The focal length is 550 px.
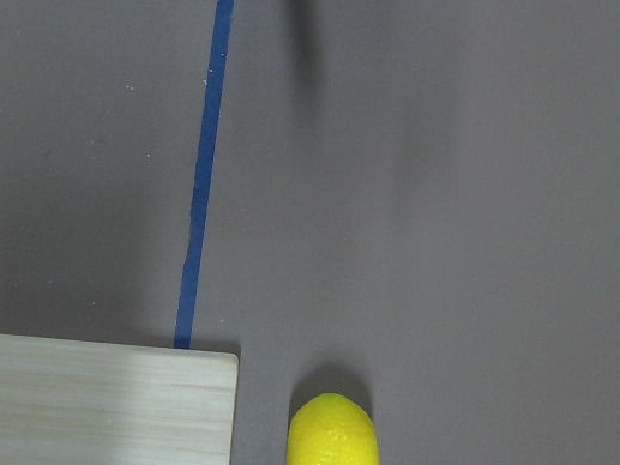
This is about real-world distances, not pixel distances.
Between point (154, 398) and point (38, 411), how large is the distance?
6.6 cm

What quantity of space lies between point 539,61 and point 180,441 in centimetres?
32.1

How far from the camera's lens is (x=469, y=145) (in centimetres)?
35.1

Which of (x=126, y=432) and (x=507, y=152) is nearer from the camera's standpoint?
(x=126, y=432)

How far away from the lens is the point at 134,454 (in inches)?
12.85

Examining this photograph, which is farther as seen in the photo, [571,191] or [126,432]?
[571,191]

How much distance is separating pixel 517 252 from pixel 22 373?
308 mm

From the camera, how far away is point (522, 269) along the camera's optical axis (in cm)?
35.9

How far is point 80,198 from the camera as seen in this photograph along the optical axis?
0.329m

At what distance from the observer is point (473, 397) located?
1.180ft

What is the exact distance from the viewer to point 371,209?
347 mm

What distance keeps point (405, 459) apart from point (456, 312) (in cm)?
9.8

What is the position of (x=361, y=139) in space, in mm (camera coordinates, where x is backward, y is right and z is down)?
(-343, 32, -58)

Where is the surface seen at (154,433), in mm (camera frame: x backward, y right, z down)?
(-327, -92, 118)

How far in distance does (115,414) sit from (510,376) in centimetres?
24.4

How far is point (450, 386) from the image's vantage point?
35.8 cm

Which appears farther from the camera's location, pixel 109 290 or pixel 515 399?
pixel 515 399

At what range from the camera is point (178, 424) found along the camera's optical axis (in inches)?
12.92

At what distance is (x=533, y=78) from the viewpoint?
13.87 inches

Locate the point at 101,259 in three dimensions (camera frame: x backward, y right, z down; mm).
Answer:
(-332, -126, 16)

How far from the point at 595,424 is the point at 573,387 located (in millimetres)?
29
